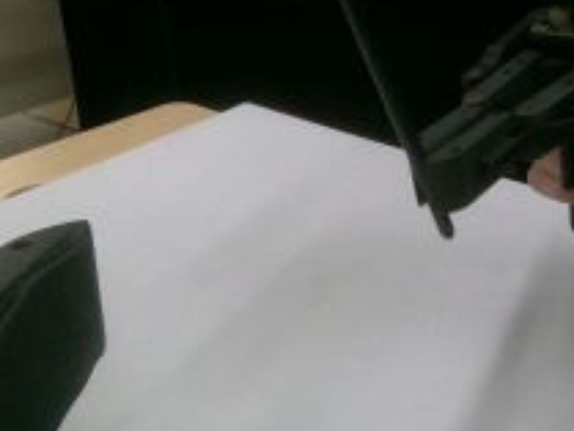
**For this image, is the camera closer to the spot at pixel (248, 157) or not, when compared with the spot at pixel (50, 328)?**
no

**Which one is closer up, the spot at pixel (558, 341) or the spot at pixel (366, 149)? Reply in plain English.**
Going with the spot at pixel (558, 341).

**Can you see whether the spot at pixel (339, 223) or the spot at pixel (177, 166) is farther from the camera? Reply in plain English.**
Probably the spot at pixel (177, 166).

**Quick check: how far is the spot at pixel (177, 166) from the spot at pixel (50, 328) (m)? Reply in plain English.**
roughly 0.441 metres

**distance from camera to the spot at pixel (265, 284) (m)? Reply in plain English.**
It's roughly 0.369 metres from the lens.

